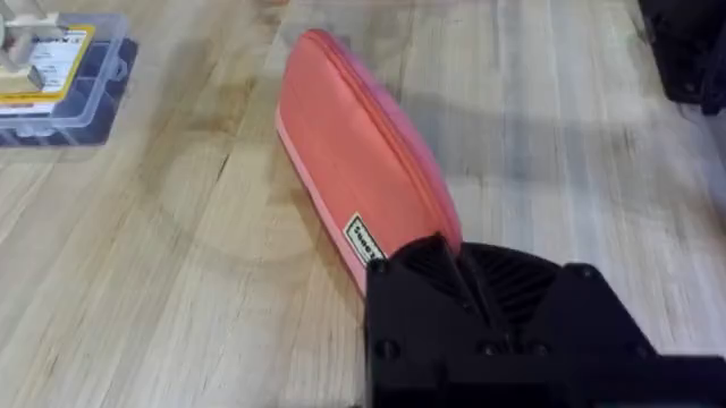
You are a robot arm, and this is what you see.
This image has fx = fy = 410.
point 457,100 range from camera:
37.8 centimeters
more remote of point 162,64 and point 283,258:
point 162,64
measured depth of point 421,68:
39.8 centimeters
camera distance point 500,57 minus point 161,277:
10.8 centimeters
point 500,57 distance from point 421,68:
8.0 centimeters
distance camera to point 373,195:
21.9 centimeters
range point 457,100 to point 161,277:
28.7 centimeters
